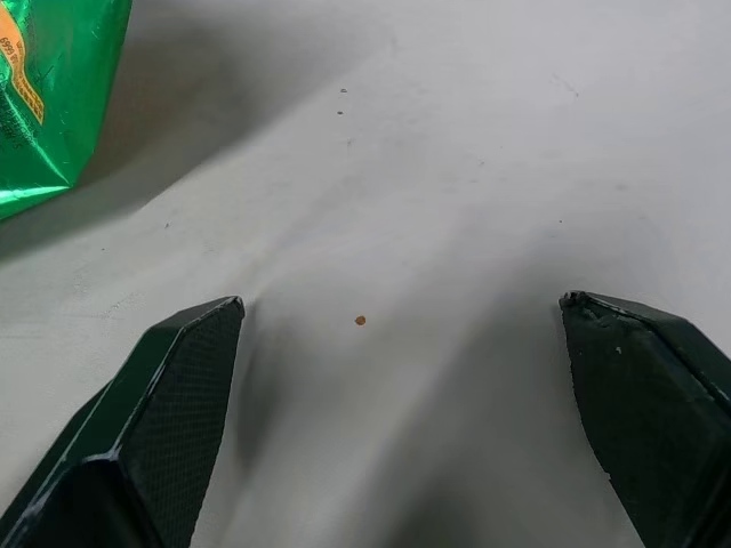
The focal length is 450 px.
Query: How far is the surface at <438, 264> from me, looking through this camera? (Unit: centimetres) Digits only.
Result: 11.2
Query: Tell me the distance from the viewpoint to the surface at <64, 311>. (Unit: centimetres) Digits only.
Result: 11.3
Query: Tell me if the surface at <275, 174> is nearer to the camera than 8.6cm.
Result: No
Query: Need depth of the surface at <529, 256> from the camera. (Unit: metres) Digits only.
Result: 0.111
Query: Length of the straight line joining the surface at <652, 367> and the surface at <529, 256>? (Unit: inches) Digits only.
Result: 1.9
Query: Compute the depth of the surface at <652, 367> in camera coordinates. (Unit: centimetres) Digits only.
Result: 6.7
